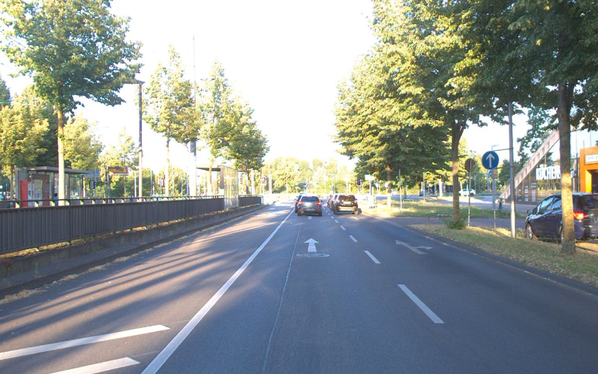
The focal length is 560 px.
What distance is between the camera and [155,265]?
1232cm

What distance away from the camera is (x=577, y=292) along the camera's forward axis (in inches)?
354

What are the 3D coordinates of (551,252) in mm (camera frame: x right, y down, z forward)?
(6009, 1472, 13229)

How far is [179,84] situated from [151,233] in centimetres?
754

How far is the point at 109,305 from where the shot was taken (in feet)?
25.9

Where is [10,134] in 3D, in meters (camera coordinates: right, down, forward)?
(-16.42, -2.85, 32.67)

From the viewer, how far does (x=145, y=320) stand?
691 cm

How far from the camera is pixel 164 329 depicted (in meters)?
6.39

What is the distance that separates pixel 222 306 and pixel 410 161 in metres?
34.2

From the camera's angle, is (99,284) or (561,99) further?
(561,99)

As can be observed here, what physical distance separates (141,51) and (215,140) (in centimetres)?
1835

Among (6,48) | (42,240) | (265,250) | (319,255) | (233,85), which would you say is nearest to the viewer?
(42,240)

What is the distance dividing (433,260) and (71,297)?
26.9ft

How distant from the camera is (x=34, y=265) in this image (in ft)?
33.8

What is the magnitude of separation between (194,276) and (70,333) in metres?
4.42

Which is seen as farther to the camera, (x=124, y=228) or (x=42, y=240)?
(x=124, y=228)

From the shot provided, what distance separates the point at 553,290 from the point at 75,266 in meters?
8.74

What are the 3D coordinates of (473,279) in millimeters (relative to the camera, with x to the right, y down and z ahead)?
(3189, 1620, 10234)

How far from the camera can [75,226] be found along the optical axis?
41.2 ft

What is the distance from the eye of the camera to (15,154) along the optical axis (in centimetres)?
3369

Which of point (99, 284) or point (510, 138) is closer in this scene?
point (99, 284)

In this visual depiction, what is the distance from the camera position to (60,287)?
30.9ft

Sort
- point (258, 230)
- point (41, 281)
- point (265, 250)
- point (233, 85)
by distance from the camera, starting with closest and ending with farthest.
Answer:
1. point (41, 281)
2. point (265, 250)
3. point (258, 230)
4. point (233, 85)
